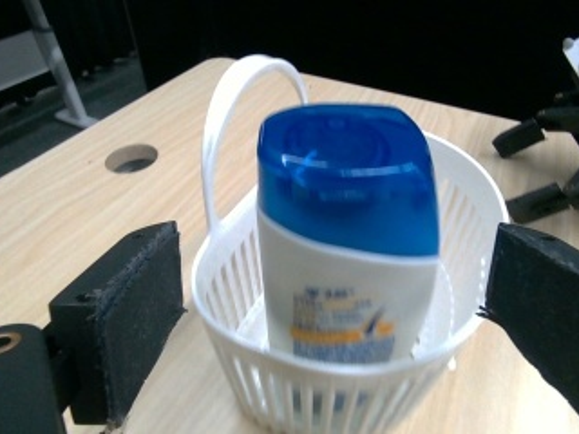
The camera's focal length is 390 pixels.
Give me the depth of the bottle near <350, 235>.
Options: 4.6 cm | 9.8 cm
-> 9.8 cm
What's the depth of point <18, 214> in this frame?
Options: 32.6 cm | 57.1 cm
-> 32.6 cm
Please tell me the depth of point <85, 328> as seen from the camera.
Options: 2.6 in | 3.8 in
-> 2.6 in
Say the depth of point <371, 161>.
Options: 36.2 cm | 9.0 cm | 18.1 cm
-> 9.0 cm
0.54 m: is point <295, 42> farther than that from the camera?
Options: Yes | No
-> Yes
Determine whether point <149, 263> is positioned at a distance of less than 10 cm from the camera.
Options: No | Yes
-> Yes
